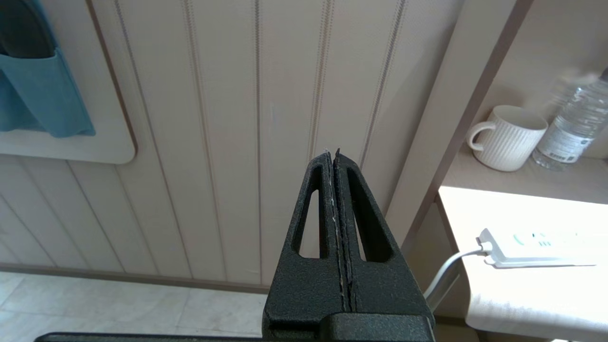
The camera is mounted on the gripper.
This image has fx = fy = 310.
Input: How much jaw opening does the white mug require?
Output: 97 millimetres.
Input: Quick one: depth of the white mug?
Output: 512 millimetres.
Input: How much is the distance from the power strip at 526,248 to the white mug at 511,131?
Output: 213 millimetres.
